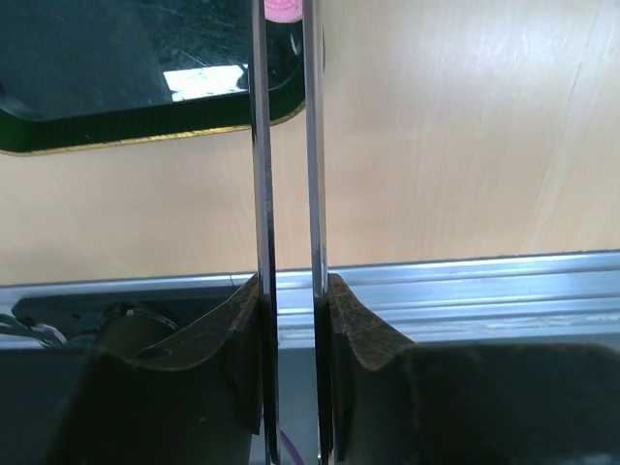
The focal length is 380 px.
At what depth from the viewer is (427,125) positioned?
0.648 ft

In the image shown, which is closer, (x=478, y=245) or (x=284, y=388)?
(x=478, y=245)

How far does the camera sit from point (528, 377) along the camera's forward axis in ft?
0.102

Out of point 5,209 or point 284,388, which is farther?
point 284,388

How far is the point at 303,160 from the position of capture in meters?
0.212

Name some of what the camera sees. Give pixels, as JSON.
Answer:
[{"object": "pink cookie", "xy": [283, 11]}]

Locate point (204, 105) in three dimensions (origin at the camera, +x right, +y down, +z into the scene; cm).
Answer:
(-5.4, -6.7, 18.9)

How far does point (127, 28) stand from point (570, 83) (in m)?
0.210

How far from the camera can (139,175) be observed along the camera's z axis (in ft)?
0.721

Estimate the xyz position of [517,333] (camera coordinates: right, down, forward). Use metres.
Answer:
(0.168, 0.078, 0.308)

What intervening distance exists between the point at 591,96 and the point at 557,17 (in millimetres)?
46

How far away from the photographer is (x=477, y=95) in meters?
0.187

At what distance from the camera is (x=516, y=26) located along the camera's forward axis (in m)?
0.167

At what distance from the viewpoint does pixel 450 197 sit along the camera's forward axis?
0.226 metres

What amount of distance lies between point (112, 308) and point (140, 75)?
7.22 inches

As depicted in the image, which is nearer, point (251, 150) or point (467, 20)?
point (467, 20)

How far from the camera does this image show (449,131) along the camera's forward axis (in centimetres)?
19.9

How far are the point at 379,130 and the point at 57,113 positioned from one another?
0.168 metres
